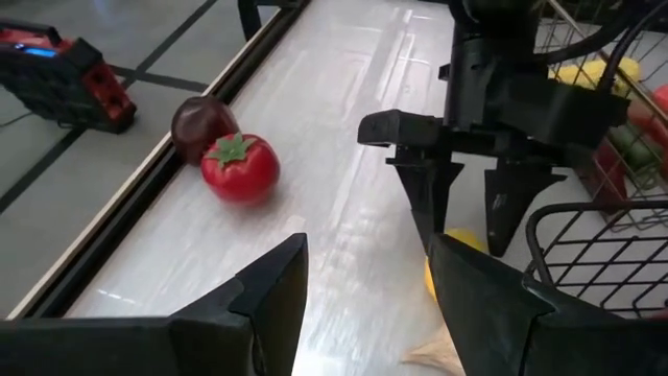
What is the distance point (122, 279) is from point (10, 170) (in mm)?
1830

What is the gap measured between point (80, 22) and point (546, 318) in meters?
3.116

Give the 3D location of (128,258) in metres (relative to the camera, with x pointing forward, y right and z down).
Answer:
(0.309, -0.192, 0.061)

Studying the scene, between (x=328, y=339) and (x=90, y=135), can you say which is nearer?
(x=328, y=339)

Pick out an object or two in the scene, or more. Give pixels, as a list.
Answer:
- lemon (466, 237)

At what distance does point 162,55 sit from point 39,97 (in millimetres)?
688

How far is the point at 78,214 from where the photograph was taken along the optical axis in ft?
4.594

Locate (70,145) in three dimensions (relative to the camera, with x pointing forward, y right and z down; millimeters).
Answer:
(1630, -1301, -224)

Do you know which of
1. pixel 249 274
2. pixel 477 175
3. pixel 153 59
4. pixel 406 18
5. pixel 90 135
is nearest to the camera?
pixel 249 274

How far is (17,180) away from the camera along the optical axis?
4.980 feet

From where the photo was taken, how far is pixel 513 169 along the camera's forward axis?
0.773 ft

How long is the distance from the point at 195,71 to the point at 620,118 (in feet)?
6.898

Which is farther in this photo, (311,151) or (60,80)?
(60,80)

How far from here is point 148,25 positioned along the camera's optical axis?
2.247 meters

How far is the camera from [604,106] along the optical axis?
182mm

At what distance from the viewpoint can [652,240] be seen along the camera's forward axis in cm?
29.5

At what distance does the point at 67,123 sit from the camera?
5.610 ft

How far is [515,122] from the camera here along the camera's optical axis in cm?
21.0
